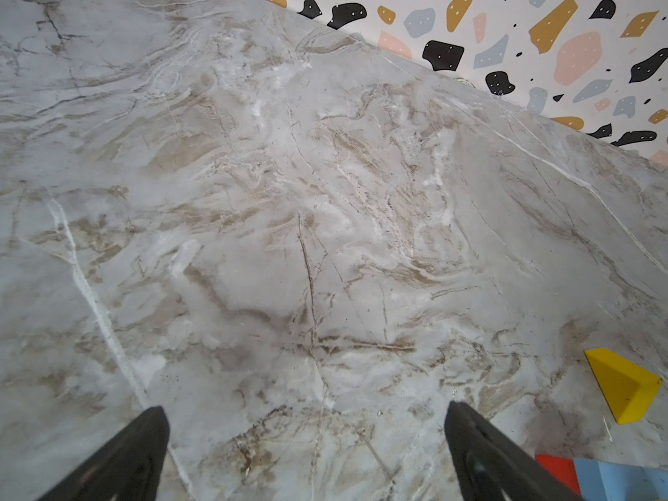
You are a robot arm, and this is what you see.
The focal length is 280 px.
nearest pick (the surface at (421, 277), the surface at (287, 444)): The surface at (287, 444)
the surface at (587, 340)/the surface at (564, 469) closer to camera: The surface at (564, 469)
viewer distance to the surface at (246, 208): 23.2 centimeters
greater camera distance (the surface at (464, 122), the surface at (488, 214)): The surface at (464, 122)
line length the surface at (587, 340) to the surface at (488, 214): 14.3 centimeters
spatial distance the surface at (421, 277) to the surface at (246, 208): 16.2 centimeters
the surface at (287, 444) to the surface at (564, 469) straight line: 18.9 centimeters
